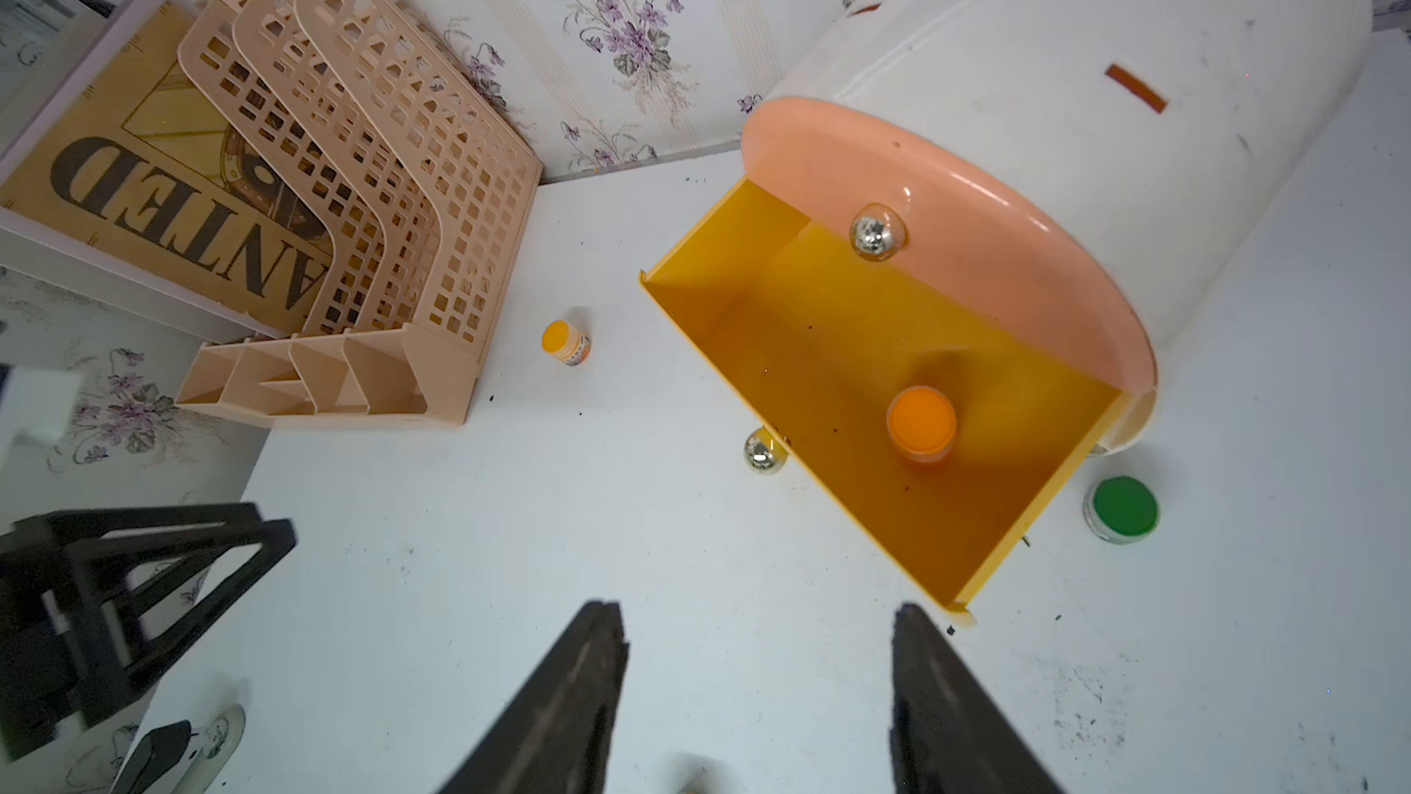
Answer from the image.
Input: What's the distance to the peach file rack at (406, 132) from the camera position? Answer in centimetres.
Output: The peach file rack at (406, 132) sits about 51.4 centimetres away.
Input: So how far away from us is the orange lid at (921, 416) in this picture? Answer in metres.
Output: It's roughly 0.271 metres from the lens.
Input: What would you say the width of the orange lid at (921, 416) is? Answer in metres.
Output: Probably around 0.033 metres.
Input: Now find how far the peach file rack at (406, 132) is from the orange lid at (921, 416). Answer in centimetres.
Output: 51.6 centimetres
